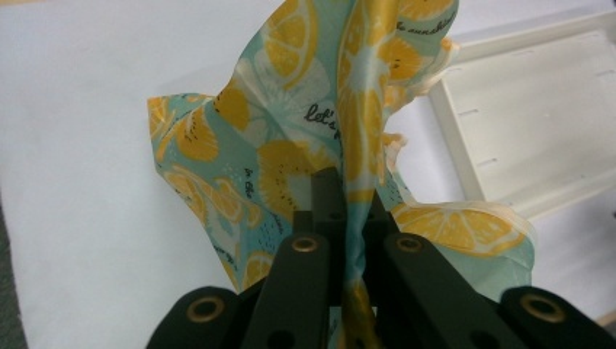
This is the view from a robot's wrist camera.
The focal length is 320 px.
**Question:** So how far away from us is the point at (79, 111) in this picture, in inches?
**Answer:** 11.8 in

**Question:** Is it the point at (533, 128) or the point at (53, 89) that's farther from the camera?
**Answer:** The point at (533, 128)

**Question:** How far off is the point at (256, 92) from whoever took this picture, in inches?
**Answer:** 5.2 in

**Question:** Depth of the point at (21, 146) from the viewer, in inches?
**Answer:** 11.3 in

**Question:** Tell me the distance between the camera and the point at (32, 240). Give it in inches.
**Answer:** 10.9 in

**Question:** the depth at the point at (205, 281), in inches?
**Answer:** 11.7 in

